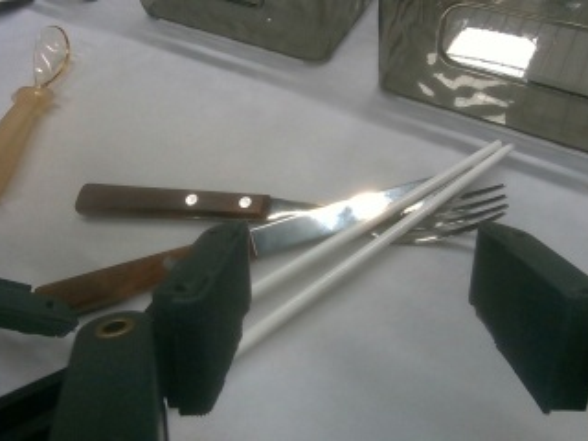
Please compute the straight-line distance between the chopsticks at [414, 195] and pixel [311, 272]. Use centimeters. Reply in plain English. The chopsticks at [414, 195] and pixel [311, 272] sit about 5.9 centimeters from each other.
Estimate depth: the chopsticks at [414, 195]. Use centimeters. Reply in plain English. From the viewpoint of this photo, the chopsticks at [414, 195] is 18.0 centimeters away.
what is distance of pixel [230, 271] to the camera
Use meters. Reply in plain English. Pixel [230, 271] appears at a camera distance of 0.083 meters.
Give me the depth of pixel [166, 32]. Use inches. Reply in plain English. Seen from the camera, pixel [166, 32] lies at a depth of 11.2 inches.
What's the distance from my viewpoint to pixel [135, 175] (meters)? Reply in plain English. Pixel [135, 175] appears at a camera distance of 0.222 meters.
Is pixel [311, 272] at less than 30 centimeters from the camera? Yes.
